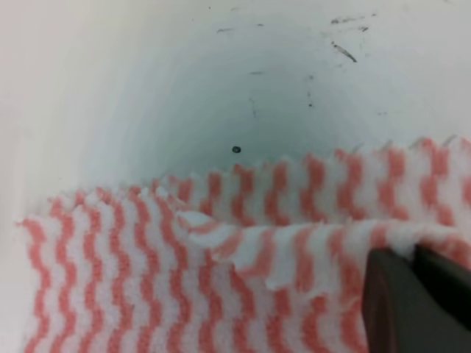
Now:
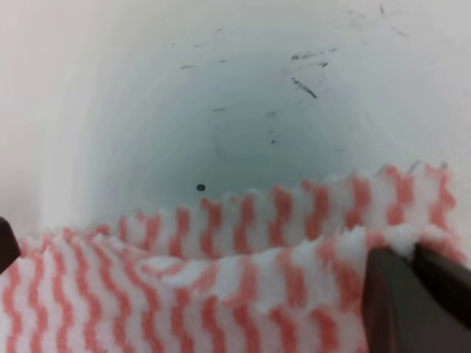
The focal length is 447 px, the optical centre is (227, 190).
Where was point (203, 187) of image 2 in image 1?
[239, 149]
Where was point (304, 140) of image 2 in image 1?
[342, 104]
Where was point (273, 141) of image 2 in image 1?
[310, 105]
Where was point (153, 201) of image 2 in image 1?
[187, 162]
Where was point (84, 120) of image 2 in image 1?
[117, 82]
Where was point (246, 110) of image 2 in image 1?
[283, 74]
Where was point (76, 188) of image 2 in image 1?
[110, 149]
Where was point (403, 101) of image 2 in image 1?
[444, 66]
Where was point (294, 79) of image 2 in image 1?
[333, 43]
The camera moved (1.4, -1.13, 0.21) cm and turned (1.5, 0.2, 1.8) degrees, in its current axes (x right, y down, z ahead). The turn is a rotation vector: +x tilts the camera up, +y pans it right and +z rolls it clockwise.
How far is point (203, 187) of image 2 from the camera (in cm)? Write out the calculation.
Same point in image 1: (239, 149)
Lens distortion: small
Without the rotation = (239, 149) rotated by (-1.5, -0.2, -1.8) degrees = (236, 160)
Disparity in x = 236 − 203 = 33 px
Pixels from centre = 236 − 227 = 9 px
Depth = (focal length × move right − pixels from centre × move ahead) / disparity = (447 × 1.4 − 9 × 0.21) / 33 = (625.8 − 1.89) / 33 = 623.91 / 33 = 18.9 cm
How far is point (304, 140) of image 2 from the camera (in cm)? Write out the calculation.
Same point in image 1: (342, 104)
Lens distortion: small
Without the rotation = (342, 104) rotated by (-1.5, -0.2, -1.8) degrees = (337, 113)
Disparity in x = 337 − 304 = 33 px
Pixels from centre = 337 − 227 = 110 px
Depth = (focal length × move right − pixels from centre × move ahead) / disparity = (447 × 1.4 − 110 × 0.21) / 33 = (625.8 − 23.1) / 33 = 602.7 / 33 = 18.3 cm
